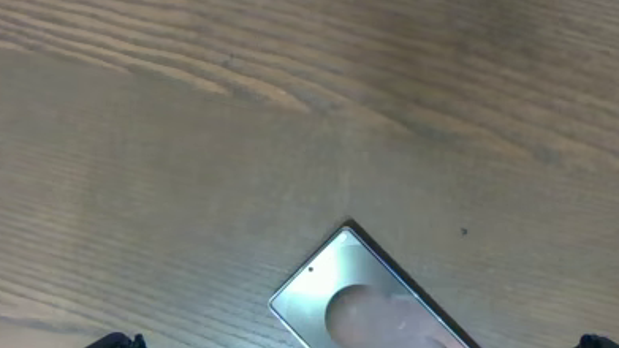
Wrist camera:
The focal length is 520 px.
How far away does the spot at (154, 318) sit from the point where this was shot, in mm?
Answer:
About 368 millimeters
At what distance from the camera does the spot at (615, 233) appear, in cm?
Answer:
About 33.5 centimeters
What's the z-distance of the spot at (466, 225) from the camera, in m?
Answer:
About 0.348 meters
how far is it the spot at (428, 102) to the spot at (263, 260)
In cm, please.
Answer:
About 16.1 centimeters
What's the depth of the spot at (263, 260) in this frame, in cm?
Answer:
About 36.3 centimeters
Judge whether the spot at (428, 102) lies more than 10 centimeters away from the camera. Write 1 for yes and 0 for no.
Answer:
1
